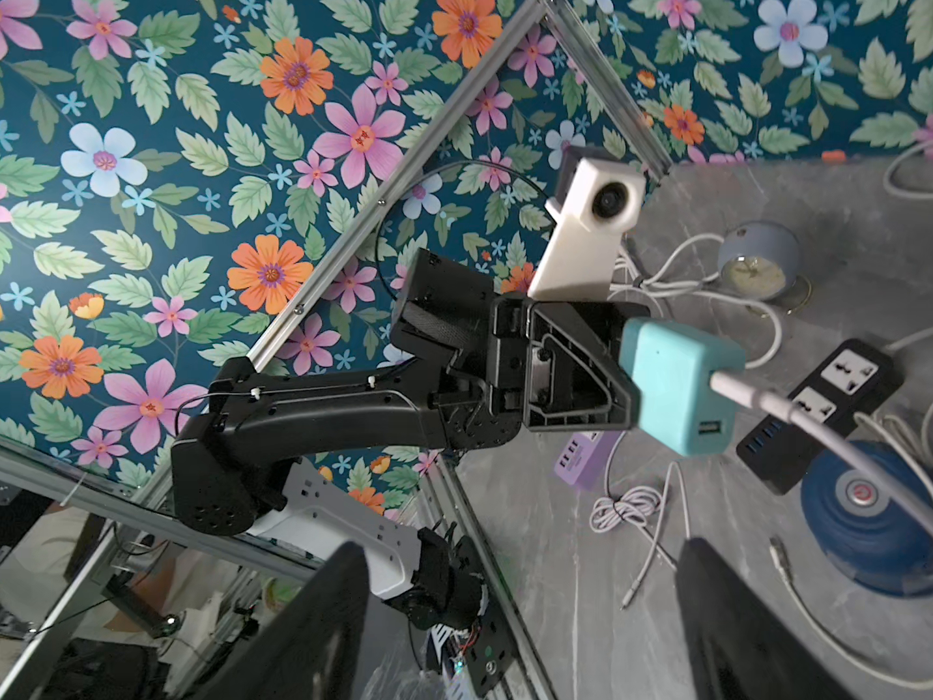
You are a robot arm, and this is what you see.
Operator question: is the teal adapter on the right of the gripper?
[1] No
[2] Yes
2

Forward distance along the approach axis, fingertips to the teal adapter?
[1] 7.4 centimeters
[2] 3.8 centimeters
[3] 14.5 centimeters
1

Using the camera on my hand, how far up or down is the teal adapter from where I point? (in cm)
Up 0.4 centimeters

